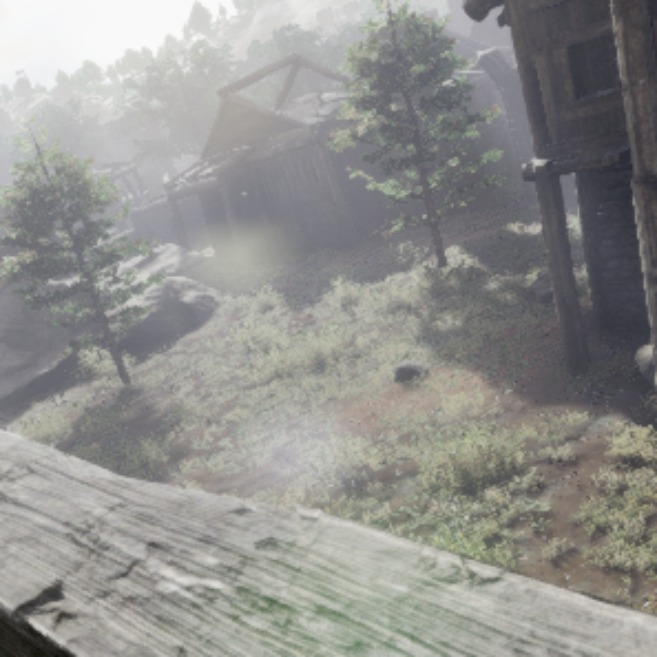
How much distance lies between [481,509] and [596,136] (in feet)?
22.0

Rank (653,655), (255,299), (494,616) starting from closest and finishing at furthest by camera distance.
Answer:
(653,655)
(494,616)
(255,299)

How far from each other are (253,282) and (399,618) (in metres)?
29.4

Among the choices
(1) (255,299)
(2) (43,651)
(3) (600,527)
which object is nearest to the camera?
(2) (43,651)

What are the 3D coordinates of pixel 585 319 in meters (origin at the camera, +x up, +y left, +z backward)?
(0.18, -5.99, -17.48)

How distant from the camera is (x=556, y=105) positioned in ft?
42.7

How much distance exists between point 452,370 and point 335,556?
51.3ft

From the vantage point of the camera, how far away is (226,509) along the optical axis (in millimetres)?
1189

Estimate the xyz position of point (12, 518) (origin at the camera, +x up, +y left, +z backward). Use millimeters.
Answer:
(-376, 626, -1333)

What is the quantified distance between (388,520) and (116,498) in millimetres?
10742

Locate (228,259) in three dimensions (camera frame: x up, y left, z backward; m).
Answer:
(3.47, 5.24, -36.03)

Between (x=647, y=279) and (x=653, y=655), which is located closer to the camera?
(x=653, y=655)

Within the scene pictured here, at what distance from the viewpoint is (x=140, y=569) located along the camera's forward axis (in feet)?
3.59

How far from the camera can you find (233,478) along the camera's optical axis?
1439 cm

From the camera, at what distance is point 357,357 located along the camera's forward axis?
62.3 feet

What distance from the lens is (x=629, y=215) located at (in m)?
15.3

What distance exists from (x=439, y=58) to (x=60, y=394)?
52.7 feet

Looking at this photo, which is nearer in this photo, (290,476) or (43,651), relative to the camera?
(43,651)

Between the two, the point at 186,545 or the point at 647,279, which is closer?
the point at 186,545

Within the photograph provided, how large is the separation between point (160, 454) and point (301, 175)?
1866 centimetres

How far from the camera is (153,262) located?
3314 cm

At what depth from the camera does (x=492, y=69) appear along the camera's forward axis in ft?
93.6

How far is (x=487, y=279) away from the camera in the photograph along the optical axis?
72.4 ft
